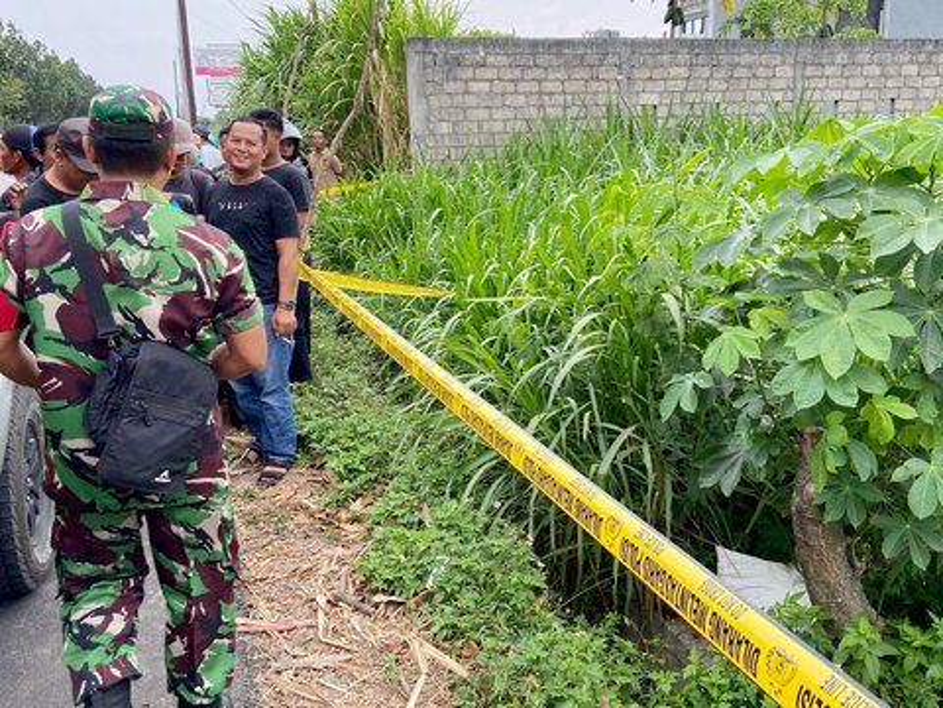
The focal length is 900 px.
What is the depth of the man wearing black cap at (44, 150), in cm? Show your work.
Edge pixels: (48, 123), (42, 172)
Physical size ≈ 31.2 cm
Size in pixels = sqrt((48 - 42)^2 + (172 - 123)^2) = 49 px
Depth = focal length * physical size / size in pixels = 900 * 31.2 / 49 = 573.1 cm
